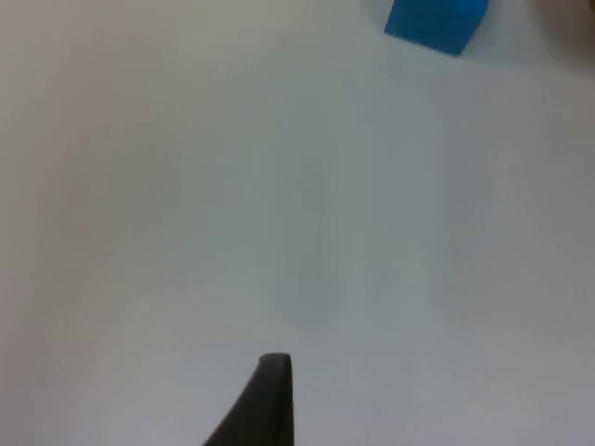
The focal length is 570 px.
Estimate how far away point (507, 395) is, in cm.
31.9
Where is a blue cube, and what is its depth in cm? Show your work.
Pixel: (436, 24)
Edge pixels: (385, 27), (477, 27)
Size in pixels = 477 - 385 = 92 px
Physical size ≈ 5.7 cm
Distance = focal length * physical size / size in pixels = 570 * 5.7 / 92 = 35.3 cm
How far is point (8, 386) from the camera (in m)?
0.314
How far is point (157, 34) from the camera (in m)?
0.358
